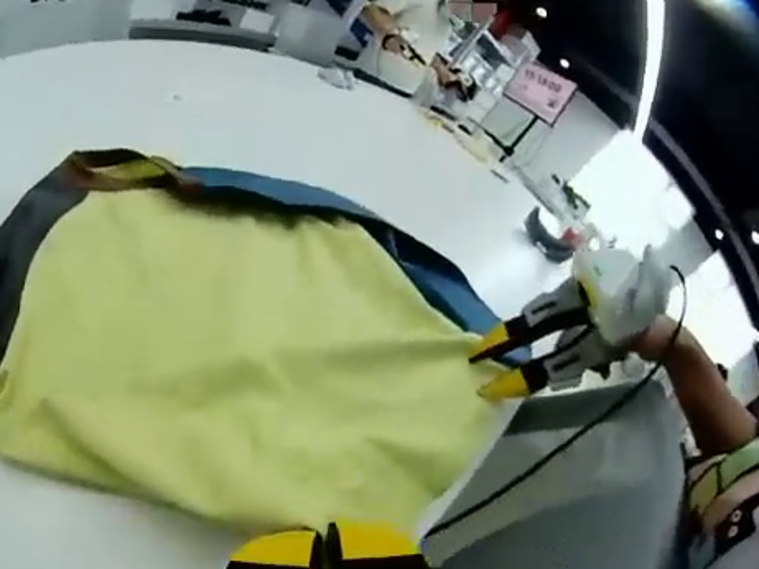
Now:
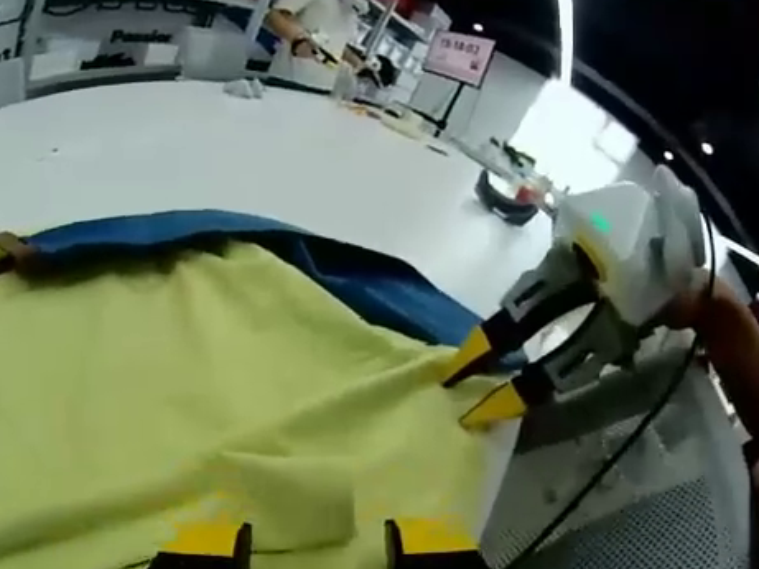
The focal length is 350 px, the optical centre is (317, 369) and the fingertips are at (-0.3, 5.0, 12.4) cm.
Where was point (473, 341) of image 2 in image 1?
[496, 332]
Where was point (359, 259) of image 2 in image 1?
[428, 256]
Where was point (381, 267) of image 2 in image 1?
[441, 266]
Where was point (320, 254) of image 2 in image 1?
[402, 244]
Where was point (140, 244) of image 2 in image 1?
[281, 202]
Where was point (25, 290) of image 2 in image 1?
[178, 208]
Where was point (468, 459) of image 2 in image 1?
[476, 418]
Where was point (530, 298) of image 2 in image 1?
[544, 311]
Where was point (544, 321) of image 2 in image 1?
[550, 330]
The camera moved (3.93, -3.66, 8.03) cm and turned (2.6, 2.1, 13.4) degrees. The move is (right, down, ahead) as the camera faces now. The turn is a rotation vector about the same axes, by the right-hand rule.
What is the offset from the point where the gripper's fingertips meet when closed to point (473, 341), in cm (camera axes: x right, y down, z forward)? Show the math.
Same point in image 1: (496, 332)
Lens distortion: too large to triangulate
Depth: about 22.1 cm
Right of the camera: about 10.6 cm
Down from the camera: about -1.9 cm
From the fingertips = (right, down, depth) - fingertips = (10.6, -1.9, 22.1) - (-0.3, 5.0, 12.4) = (10.9, -6.9, 9.7) cm
Between the fingers? no
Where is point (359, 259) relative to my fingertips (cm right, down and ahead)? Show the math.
Same point in image 1: (428, 256)
Lens distortion: too large to triangulate
Depth: about 27.2 cm
Right of the camera: about 3.5 cm
Down from the camera: about -8.9 cm
From the fingertips = (right, down, depth) - fingertips = (3.5, -8.9, 27.2) - (-0.3, 5.0, 12.4) = (3.8, -13.9, 14.8) cm
Between the fingers? no
